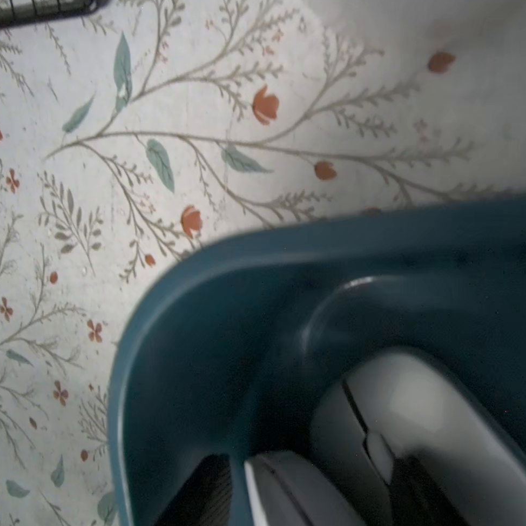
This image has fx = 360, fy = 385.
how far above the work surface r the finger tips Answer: Approx. 3.6 cm.
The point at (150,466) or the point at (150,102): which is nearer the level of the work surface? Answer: The point at (150,102).
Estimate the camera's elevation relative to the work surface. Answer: Approx. 11.4 cm.
